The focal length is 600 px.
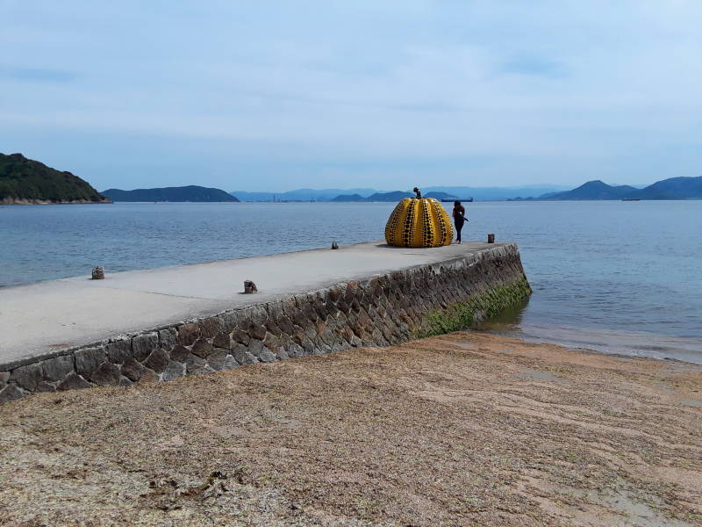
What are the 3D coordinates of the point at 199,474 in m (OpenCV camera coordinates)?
(-1.09, 1.51, 4.29)

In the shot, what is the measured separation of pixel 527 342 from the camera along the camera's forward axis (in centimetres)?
1261

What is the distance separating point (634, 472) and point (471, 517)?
1.99 m

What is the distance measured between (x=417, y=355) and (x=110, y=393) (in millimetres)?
5065

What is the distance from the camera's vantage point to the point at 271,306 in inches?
338

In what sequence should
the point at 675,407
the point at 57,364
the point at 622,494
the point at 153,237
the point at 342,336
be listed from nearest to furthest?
the point at 622,494
the point at 57,364
the point at 675,407
the point at 342,336
the point at 153,237

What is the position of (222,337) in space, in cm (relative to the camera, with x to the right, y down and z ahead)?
(-166, 96, 772)

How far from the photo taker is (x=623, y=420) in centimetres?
661

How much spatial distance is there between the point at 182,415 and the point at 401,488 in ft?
7.89

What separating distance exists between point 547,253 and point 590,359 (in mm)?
26430

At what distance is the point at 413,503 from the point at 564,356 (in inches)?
312

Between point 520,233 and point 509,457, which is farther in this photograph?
point 520,233

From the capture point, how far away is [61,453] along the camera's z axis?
456 centimetres

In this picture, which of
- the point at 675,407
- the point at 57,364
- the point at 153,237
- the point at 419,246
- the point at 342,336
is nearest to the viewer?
the point at 57,364

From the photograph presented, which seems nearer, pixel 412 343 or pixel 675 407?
pixel 675 407

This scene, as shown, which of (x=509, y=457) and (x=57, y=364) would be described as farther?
(x=57, y=364)

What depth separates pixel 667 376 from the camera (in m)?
9.73

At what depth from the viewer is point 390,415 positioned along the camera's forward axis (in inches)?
237

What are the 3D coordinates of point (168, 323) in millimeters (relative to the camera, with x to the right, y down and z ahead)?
(-2199, 722, 7184)

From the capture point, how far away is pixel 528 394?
7.45 meters

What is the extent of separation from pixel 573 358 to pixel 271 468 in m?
7.94

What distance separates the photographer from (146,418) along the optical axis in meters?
5.41

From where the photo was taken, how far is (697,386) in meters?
9.02
